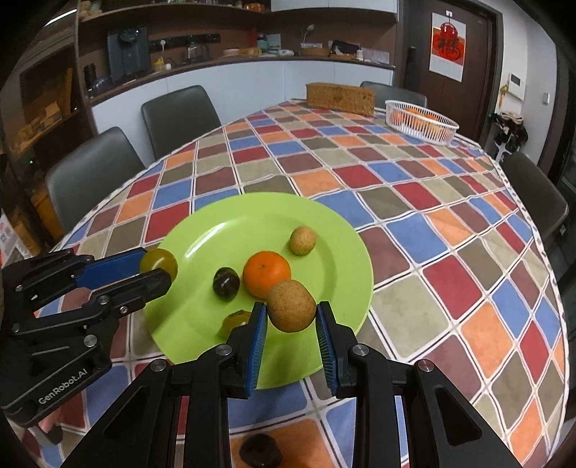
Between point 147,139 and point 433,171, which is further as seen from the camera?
point 147,139

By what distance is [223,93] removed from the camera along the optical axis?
1036 mm

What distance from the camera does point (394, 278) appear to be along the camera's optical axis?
207 mm

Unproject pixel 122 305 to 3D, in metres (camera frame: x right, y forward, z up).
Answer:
(-0.088, 0.089, -0.030)

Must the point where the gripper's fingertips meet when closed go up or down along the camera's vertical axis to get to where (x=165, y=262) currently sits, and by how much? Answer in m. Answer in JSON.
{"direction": "up", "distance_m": 0.027}

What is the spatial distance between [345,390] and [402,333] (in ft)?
0.429

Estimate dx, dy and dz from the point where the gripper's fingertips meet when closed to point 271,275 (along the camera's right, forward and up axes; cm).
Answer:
(-1.6, 4.3, 1.5)

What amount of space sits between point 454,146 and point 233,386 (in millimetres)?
818

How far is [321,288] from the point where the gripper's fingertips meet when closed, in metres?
0.070

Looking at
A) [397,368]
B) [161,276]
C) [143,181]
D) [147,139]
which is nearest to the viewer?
[397,368]

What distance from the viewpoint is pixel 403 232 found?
0.826 ft

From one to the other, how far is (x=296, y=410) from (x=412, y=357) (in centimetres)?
10.4

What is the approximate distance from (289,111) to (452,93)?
6.087 ft

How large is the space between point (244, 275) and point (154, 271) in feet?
0.258

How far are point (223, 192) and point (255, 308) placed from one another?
0.248m

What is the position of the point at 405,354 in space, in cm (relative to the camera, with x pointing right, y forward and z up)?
(9.6, 15.4, -9.0)

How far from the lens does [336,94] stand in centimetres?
64.4

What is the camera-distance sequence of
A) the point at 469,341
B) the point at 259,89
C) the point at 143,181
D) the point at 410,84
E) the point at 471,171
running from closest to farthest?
the point at 469,341
the point at 143,181
the point at 471,171
the point at 259,89
the point at 410,84

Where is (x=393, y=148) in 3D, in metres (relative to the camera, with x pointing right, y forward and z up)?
(0.237, 0.440, 0.230)

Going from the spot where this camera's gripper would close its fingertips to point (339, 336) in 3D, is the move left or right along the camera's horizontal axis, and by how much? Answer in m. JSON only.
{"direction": "right", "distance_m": 0.019}

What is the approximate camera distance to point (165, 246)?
215 mm

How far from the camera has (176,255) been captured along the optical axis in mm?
214

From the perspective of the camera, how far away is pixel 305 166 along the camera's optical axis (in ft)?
1.194

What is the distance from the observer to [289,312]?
11.0 centimetres

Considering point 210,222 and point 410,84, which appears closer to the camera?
point 210,222

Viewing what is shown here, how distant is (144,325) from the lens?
17.1 cm
